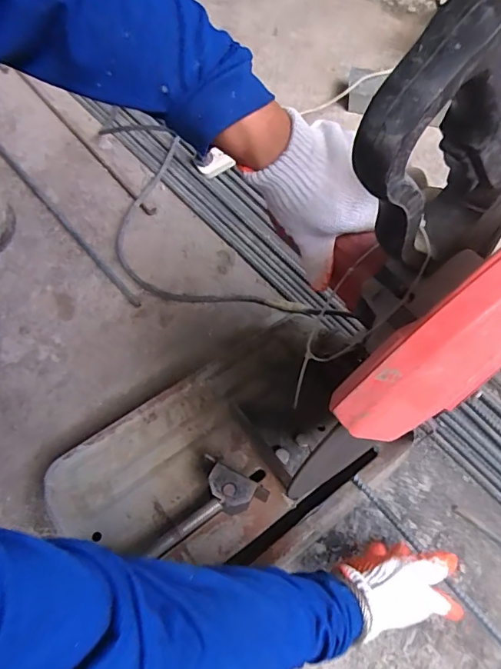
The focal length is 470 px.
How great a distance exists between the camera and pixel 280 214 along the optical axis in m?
0.375

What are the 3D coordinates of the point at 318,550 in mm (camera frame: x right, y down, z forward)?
(87, 276, 602)

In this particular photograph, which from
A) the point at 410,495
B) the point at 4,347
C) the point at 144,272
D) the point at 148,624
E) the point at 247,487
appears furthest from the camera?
the point at 144,272

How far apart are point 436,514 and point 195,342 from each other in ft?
1.388

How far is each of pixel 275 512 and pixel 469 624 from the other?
27.5 centimetres

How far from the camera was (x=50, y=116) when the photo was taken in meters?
1.012

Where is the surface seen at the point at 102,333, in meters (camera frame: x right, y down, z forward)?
(-0.235, -0.002, 0.746)

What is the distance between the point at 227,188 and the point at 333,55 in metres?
0.581

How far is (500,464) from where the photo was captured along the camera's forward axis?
0.669 m

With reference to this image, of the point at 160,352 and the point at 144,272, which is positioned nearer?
the point at 160,352

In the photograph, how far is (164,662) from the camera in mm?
284

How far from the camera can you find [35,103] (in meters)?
1.027

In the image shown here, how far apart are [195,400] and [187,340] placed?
0.470ft

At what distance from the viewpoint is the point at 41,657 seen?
23.9cm

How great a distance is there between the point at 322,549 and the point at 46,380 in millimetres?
456

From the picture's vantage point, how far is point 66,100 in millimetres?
1027

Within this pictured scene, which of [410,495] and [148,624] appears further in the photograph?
[410,495]

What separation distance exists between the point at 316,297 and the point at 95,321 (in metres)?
0.363

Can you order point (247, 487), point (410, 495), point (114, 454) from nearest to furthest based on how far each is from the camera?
point (247, 487) → point (114, 454) → point (410, 495)

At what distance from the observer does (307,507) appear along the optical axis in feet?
1.851

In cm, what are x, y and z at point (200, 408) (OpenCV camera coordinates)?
(-6.5, 9.8, 62.1)

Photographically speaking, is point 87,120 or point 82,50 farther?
point 87,120

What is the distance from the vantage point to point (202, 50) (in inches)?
12.38
